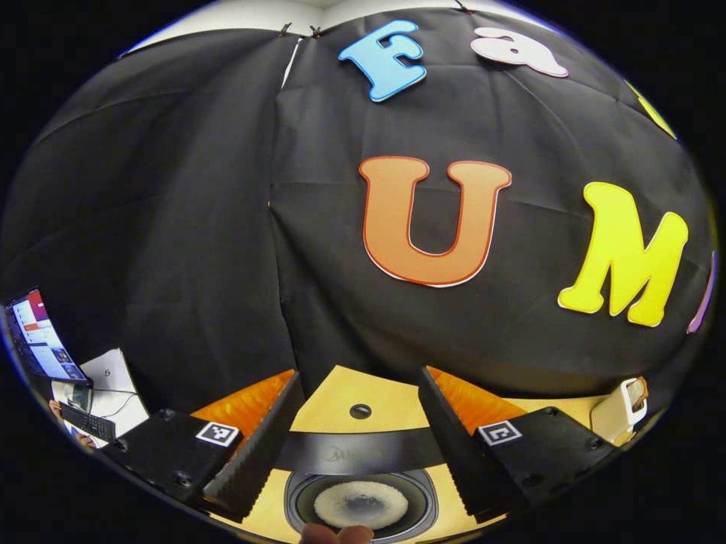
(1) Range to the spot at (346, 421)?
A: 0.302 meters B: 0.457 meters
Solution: B
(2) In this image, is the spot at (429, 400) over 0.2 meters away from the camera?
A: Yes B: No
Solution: B
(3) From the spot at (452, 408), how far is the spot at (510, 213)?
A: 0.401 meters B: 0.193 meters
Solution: A
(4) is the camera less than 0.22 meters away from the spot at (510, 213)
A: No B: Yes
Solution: A
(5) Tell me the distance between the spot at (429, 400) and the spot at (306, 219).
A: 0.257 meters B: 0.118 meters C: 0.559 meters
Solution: C
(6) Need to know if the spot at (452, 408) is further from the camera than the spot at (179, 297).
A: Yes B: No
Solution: B
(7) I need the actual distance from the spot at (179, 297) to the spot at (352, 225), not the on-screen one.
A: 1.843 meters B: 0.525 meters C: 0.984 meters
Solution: B
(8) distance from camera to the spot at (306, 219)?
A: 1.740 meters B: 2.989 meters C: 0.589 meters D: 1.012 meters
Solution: C
